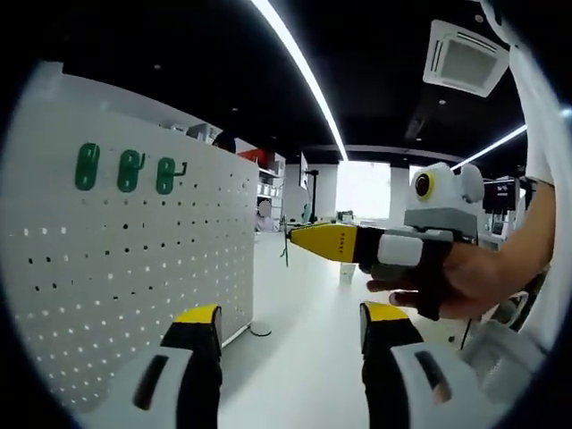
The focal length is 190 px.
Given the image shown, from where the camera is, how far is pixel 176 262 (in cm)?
21.4

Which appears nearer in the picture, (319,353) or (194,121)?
(319,353)

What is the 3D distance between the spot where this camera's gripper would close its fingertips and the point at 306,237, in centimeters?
4.2

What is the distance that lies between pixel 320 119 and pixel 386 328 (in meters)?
3.850

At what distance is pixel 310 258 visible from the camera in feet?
3.560

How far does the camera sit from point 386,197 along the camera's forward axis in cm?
495.6

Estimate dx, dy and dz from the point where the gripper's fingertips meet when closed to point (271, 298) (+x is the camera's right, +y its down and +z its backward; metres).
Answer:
(-0.053, 0.201, -0.436)

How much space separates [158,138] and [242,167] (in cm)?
17.9

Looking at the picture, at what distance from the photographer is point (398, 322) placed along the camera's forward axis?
0.079 m

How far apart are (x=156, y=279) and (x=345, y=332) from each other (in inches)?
16.27

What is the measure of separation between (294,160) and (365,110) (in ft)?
9.437

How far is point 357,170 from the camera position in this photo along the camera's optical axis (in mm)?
5299

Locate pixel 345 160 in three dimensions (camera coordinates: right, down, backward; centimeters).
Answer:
(168.6, -172.8, -528.3)

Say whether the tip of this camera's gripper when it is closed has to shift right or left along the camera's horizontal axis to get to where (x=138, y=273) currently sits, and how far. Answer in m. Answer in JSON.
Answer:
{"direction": "left", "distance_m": 0.169}

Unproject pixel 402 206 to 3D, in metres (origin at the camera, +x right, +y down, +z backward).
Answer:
(3.300, -0.360, -4.774)

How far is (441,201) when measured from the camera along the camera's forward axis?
12.2 cm

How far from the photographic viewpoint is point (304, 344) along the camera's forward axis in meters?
0.342

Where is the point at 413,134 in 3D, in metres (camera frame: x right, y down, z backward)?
(2.703, -1.822, -3.156)

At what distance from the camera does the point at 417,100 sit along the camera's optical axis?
201.2cm

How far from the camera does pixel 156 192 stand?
18.0cm

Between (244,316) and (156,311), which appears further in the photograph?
(244,316)

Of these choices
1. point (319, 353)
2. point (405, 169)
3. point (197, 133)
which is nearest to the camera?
point (319, 353)

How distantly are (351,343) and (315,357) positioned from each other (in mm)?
95

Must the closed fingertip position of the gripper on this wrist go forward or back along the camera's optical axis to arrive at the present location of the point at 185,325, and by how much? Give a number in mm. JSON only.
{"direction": "back", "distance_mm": 54}

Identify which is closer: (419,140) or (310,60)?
(310,60)

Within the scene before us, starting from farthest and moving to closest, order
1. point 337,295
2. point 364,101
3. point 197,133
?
point 364,101, point 197,133, point 337,295

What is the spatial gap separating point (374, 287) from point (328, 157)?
219.83 inches
